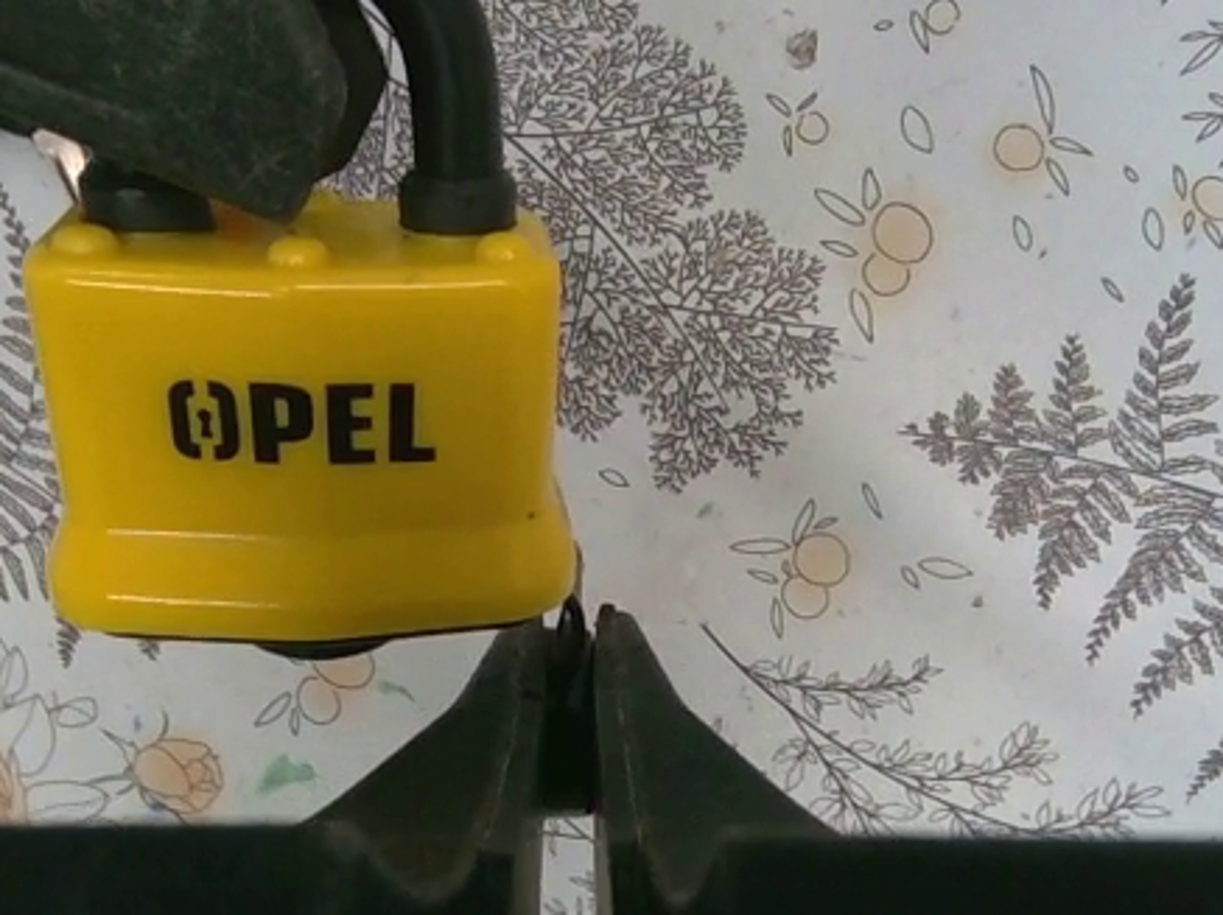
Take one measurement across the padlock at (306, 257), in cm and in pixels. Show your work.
Actual size ≈ 4.2 cm
Edges: (25, 282), (547, 237)
Size in pixels = sqrt((547 - 25)^2 + (282 - 237)^2) = 524 px
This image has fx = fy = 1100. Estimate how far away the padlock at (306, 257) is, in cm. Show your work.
Depth = focal length * actual size / size in pixels = 1100 * 4.2 / 524 = 8.8 cm
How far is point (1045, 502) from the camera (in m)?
0.20
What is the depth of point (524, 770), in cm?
9.1
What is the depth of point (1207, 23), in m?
0.18
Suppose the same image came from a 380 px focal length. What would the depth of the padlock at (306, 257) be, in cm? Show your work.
Depth = focal length * actual size / size in pixels = 380 * 4.2 / 524 = 3.0 cm
